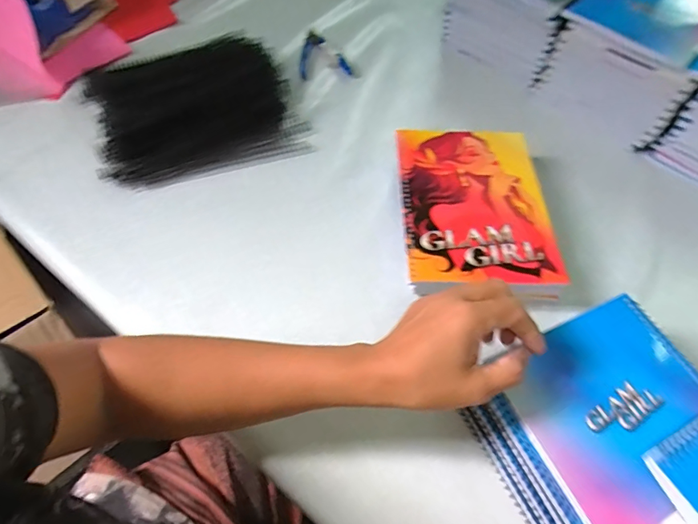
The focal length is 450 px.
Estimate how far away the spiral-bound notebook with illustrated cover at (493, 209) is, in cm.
46.0
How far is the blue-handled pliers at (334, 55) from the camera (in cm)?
63.4
